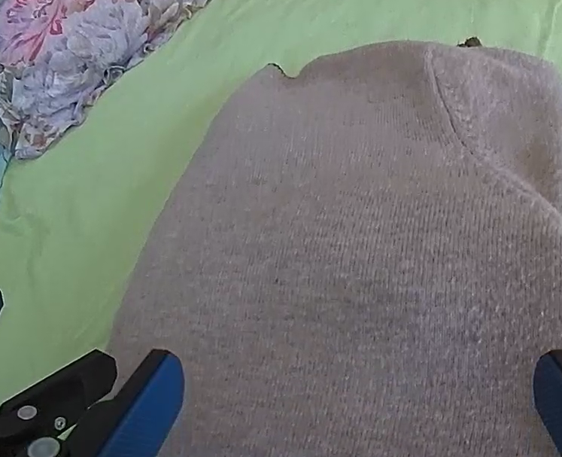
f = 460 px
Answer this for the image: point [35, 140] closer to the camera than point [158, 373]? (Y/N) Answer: N
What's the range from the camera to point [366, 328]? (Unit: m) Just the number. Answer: 0.163
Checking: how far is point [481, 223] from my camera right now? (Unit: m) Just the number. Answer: 0.160
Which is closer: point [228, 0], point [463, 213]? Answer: point [463, 213]
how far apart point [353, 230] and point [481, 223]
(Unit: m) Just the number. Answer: 0.052
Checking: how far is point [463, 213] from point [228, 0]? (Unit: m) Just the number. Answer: 0.563
